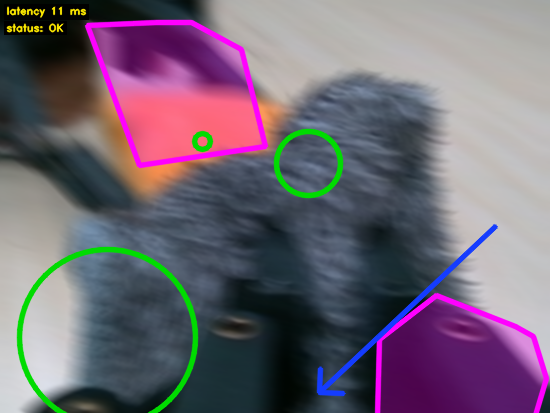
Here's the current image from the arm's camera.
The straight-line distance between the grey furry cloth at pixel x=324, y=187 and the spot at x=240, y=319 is 0.03 m.
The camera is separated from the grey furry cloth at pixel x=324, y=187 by 0.08 m.
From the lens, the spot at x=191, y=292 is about 0.09 m away.
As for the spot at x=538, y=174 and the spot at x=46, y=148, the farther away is the spot at x=538, y=174.
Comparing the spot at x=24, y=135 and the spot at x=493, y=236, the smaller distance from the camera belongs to the spot at x=24, y=135.
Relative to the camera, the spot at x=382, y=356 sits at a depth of 0.07 m.
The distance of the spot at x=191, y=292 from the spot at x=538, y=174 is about 0.28 m.
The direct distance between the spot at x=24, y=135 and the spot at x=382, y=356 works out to 0.13 m.
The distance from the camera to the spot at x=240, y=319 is 0.07 m.
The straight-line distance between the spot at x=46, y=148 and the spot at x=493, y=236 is 0.23 m.
